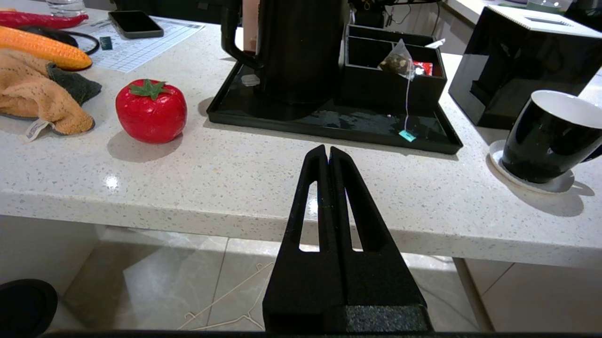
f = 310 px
What is the distance between the camera and the tall black kettle at column 301, row 51? Measure in centimetres.
=> About 43.2 cm.
How far is the black tray at column 329, row 124 from where the picture was taken? Measure in centimetres.
=> Roughly 44.7 cm.
Which object, the empty black cup at column 548, row 136 or the point at column 232, row 303, has more distance to the camera?
=> The point at column 232, row 303 is the more distant one.
Pick the farther one: the point at column 312, row 82 or the point at column 28, row 147.
=> Farther: the point at column 312, row 82
Find the distance between the black tray at column 329, row 124 and the tall black kettle at column 301, row 51. Measure in centimetres.
=> 11.0 cm or so.
I want to know how far the empty black cup at column 548, row 136 is from the tea bag at column 396, row 63. Measure in centimetres.
=> It comes to 23.5 cm.
